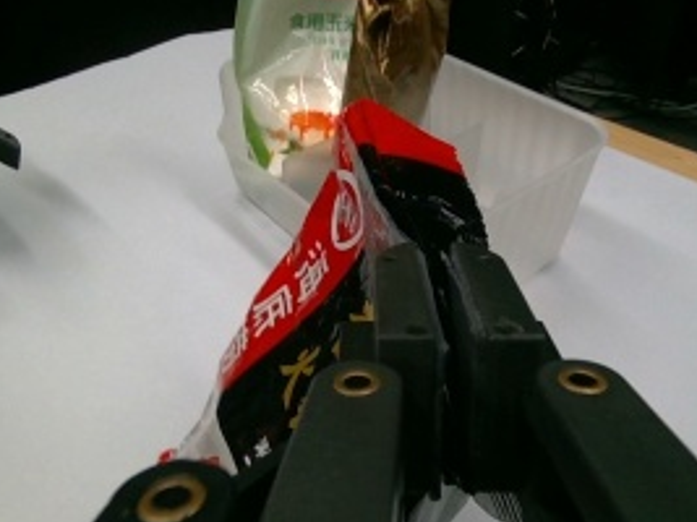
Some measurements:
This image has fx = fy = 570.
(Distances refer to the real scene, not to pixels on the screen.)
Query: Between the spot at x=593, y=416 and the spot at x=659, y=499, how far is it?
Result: Estimated: 0.013 m.
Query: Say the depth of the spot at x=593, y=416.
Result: The camera is 0.062 m from the spot at x=593, y=416.
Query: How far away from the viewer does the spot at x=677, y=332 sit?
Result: It's roughly 0.312 m from the lens.
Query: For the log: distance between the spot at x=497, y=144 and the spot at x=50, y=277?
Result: ~0.302 m
